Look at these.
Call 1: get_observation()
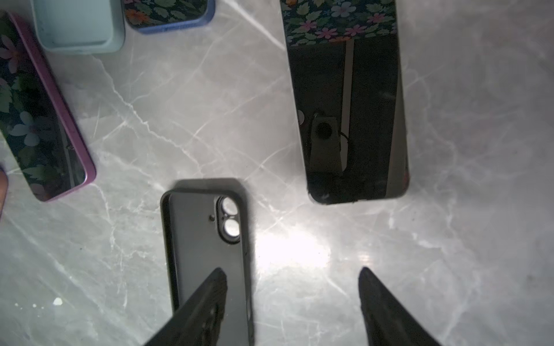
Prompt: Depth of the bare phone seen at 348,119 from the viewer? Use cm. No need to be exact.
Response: 13

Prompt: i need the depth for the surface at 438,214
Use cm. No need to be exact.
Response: 14

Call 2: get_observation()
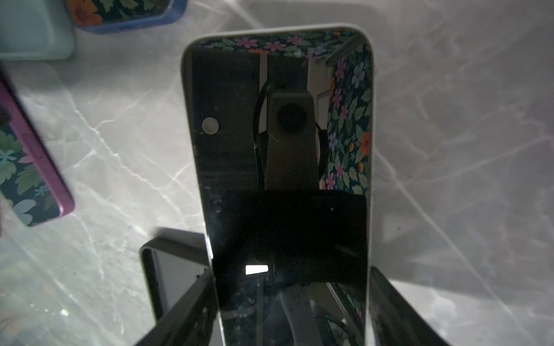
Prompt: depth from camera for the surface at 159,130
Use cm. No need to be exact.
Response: 11

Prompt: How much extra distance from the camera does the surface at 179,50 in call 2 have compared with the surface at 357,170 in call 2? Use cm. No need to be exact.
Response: 2

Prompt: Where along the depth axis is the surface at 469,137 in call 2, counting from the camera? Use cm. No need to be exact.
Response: 7

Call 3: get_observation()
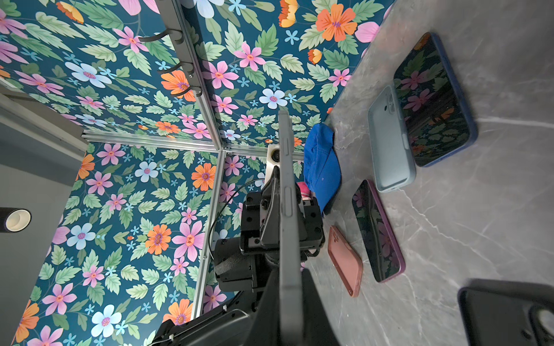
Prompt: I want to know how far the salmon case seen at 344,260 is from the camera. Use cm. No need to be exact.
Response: 42

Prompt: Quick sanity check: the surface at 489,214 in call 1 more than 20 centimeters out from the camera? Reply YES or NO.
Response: NO

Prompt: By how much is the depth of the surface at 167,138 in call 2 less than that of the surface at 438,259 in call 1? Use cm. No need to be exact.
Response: 3

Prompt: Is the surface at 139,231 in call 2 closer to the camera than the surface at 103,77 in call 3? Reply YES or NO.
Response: YES

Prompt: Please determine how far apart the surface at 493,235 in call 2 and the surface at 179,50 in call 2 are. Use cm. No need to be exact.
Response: 16

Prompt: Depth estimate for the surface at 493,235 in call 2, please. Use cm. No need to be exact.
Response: 8

